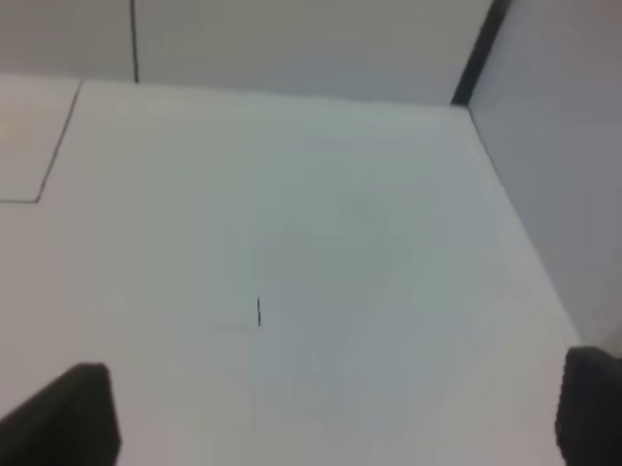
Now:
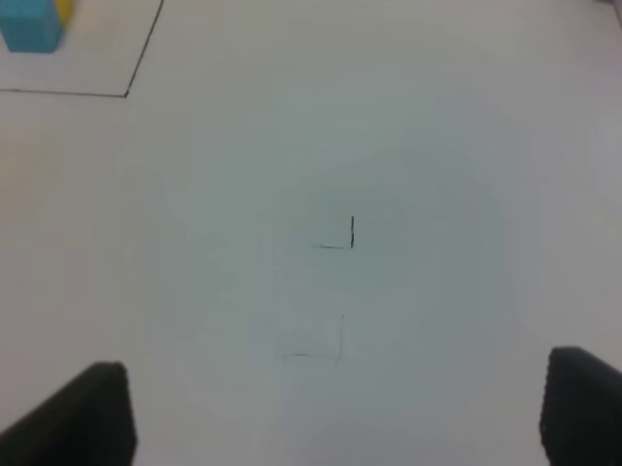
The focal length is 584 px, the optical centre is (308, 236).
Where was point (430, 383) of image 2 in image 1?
[342, 439]
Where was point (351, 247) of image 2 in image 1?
[263, 320]
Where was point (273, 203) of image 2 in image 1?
[188, 286]
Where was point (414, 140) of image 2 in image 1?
[311, 219]
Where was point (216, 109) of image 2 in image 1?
[127, 202]
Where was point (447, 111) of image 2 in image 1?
[338, 191]
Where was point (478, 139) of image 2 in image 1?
[366, 214]
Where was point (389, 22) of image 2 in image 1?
[281, 115]
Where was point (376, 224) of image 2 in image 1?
[284, 298]
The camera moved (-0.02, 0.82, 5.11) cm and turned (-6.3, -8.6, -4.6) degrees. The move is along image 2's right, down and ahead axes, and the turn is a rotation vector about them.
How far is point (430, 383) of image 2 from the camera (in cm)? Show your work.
Match in image 1: (342, 439)
Lens distortion: small
Corrected for the turn = (342, 439) rotated by (6.3, 8.6, 4.6) degrees = (415, 378)
Parallax in x = 415 - 430 = -15 px
Pixels from centre = 415 - 308 = 107 px
Depth = (focal length · move right - pixels from centre · move ahead) / parallax = (584 · (-0.02) - 107 · 5.11) / (-15) = (-11.68 - 546.77) / (-15) = -558.45 / (-15) = 37.2 cm
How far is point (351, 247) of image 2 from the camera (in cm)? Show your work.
Match in image 1: (263, 320)
Lens distortion: small
Corrected for the turn = (263, 320) rotated by (6.3, 8.6, 4.6) degrees = (347, 255)
Parallax in y = 255 - 247 = 8 px, too small to triangulate
Depth by eye ≈ 43.8 cm
